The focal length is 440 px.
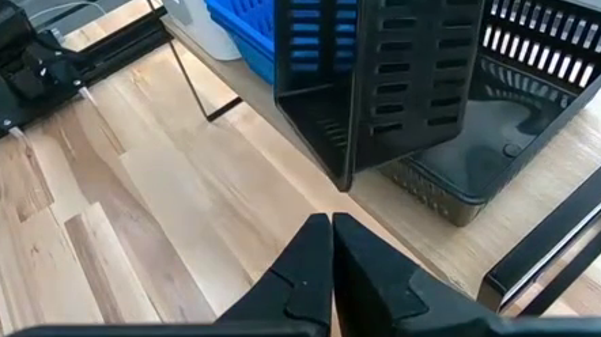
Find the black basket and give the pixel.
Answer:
(393, 33)

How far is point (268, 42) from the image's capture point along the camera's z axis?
264 millimetres

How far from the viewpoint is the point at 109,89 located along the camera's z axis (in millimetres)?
653

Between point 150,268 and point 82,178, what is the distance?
180 mm

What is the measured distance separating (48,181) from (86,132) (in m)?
0.084

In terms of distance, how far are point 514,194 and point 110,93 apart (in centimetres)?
58.0

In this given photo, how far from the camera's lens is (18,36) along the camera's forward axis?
1.819 ft

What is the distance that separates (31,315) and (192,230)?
17.5cm

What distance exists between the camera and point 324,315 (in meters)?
0.062

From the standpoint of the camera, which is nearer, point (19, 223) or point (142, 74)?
point (19, 223)

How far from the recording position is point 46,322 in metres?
0.426

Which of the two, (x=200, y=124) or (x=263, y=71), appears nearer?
(x=263, y=71)

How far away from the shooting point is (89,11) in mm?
2699

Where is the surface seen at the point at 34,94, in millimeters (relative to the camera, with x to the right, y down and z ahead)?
(-380, -106, 620)

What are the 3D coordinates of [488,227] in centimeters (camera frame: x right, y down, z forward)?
(10.0, 3.1, 23.8)

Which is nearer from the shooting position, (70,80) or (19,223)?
(19,223)

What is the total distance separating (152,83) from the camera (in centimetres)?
64.1

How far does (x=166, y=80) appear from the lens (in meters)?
0.636
